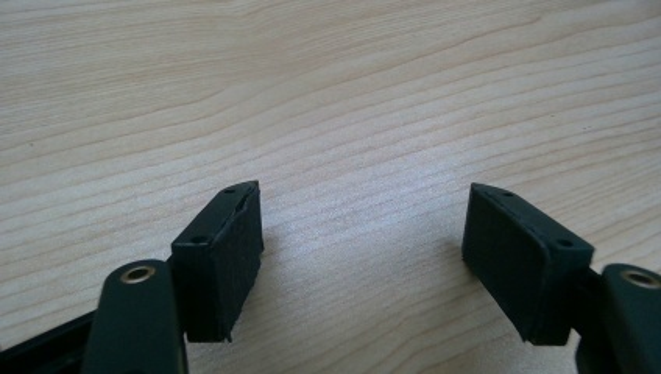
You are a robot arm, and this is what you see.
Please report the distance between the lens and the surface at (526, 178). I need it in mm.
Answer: 121 millimeters
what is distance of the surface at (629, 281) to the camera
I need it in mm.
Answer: 55 millimeters
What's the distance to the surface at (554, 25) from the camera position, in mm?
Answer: 164 millimeters
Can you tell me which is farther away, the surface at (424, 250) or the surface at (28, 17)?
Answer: The surface at (28, 17)
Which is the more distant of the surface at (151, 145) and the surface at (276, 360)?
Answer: The surface at (151, 145)
